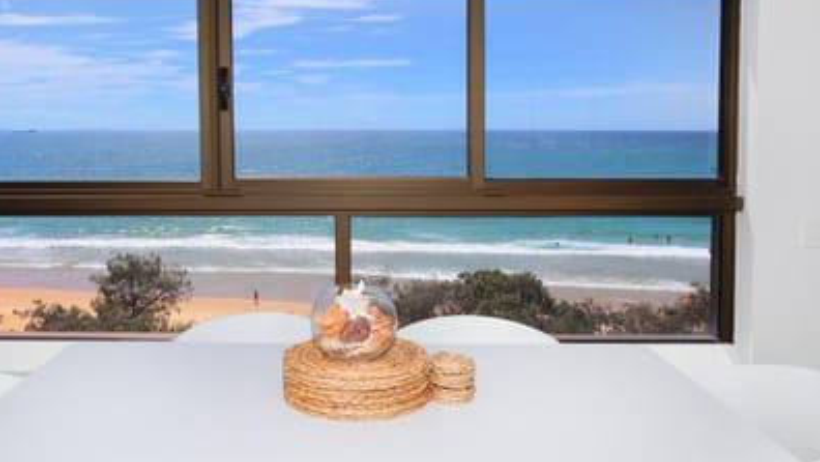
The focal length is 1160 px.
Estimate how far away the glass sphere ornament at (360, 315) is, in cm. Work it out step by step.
Opposite edges: (311, 320), (397, 320)
Real size ≈ 17.9 cm
Size in pixels = 397 - 311 = 86 px
Depth = focal length · real size / size in pixels = 1160 · 17.9 / 86 = 241.4 cm
